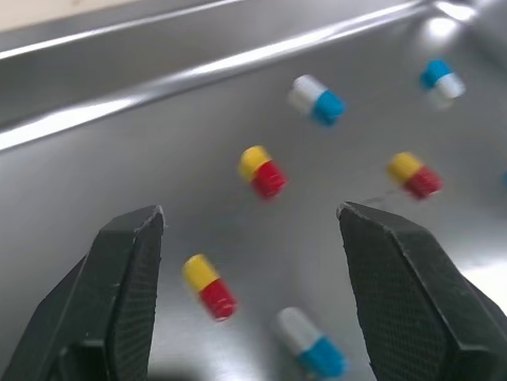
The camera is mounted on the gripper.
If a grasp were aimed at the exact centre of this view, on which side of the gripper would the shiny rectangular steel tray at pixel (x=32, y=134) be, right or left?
Left
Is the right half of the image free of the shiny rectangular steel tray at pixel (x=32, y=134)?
Yes
